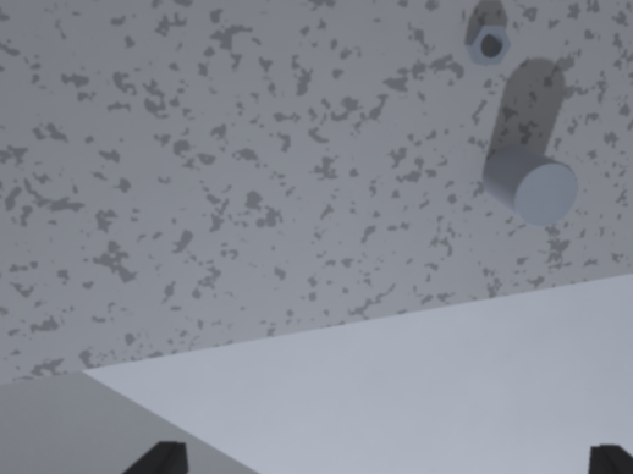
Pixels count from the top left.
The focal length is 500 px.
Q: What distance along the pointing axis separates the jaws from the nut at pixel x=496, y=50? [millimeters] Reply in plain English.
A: The axial distance from the jaws to the nut at pixel x=496, y=50 is 100mm.
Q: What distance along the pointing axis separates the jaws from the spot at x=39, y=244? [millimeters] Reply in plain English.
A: The axial distance from the jaws to the spot at x=39, y=244 is 73mm.
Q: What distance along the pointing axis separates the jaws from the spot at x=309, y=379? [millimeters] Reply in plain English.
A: The axial distance from the jaws to the spot at x=309, y=379 is 108mm.
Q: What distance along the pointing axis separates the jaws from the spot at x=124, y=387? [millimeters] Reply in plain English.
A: The axial distance from the jaws to the spot at x=124, y=387 is 89mm.
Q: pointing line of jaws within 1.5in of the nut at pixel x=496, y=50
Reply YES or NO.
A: NO
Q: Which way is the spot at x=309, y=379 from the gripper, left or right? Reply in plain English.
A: To grasp the spot at x=309, y=379, the jaws have to slide left.
